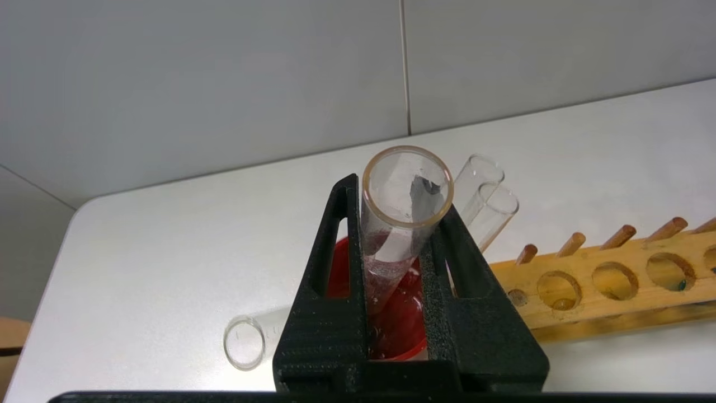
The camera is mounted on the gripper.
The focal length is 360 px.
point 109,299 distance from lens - 35.0 cm
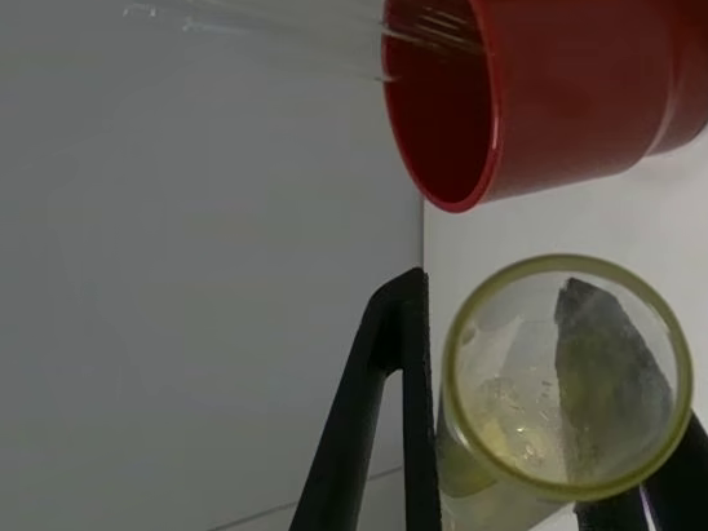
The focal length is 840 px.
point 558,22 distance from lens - 24.2 cm
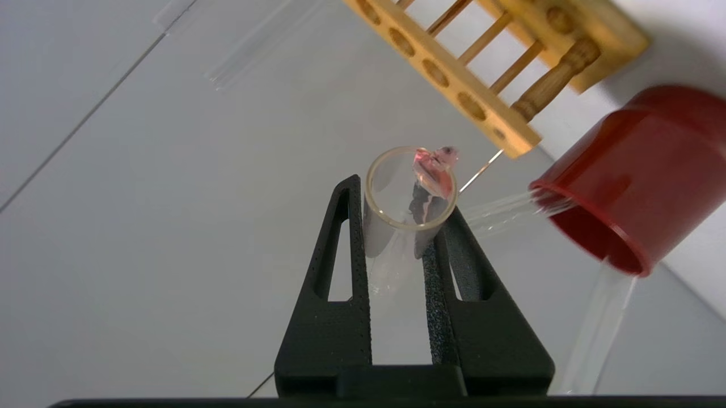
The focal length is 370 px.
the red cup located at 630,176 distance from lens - 19.3 cm
